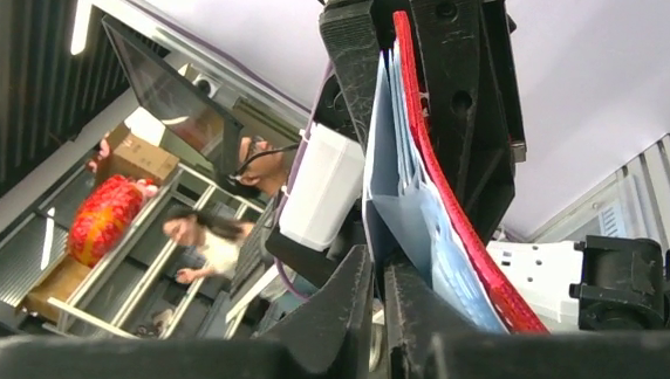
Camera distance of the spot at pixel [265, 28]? 0.706 meters
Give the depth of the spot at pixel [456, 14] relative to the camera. 0.176 meters
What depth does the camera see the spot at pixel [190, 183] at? 4.438 meters
